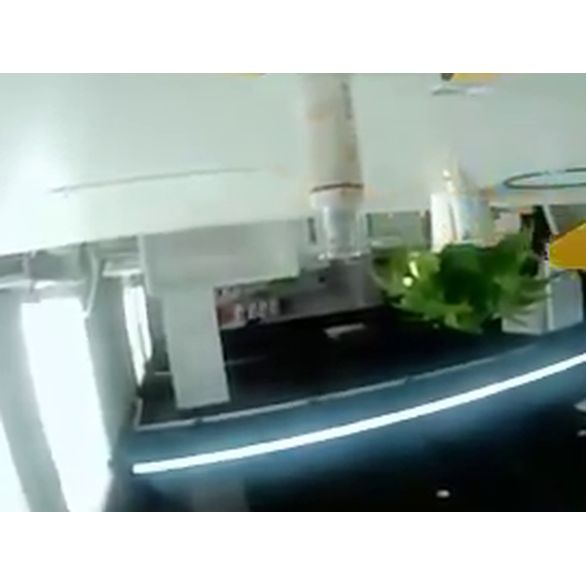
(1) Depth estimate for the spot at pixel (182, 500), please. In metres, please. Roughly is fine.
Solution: around 3.5 metres
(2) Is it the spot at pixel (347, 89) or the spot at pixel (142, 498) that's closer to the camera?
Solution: the spot at pixel (347, 89)
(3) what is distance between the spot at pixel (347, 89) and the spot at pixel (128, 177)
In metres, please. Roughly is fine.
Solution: around 0.3 metres
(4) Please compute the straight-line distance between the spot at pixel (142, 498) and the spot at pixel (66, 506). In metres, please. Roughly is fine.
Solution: around 1.2 metres
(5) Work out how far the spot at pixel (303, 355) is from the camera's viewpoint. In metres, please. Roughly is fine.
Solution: around 5.6 metres
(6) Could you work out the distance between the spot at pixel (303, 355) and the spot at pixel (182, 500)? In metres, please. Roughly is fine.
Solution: around 2.6 metres
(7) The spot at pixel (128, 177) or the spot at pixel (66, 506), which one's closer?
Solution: the spot at pixel (128, 177)
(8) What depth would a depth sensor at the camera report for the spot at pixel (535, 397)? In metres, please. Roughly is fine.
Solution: around 4.1 metres
